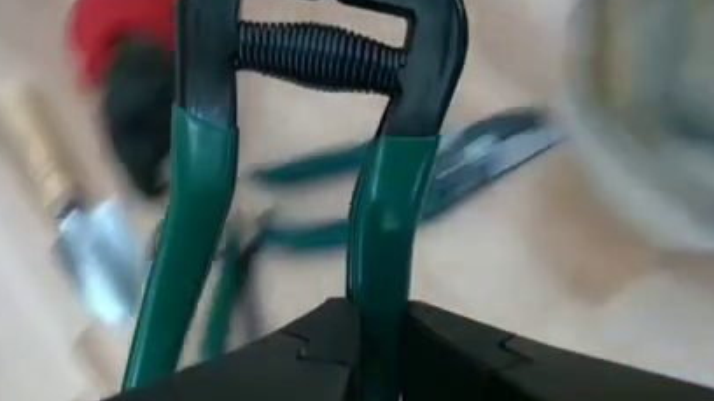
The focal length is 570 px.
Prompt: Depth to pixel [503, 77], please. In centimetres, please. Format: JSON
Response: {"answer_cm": 29.2}

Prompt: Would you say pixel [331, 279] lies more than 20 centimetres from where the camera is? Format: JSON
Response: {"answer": true}

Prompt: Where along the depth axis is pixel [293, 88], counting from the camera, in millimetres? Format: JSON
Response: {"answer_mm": 318}

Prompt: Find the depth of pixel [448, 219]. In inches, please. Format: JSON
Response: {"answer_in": 11.1}

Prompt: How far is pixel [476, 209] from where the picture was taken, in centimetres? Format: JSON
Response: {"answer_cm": 28.1}

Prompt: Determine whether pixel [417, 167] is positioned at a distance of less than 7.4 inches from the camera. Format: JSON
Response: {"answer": true}

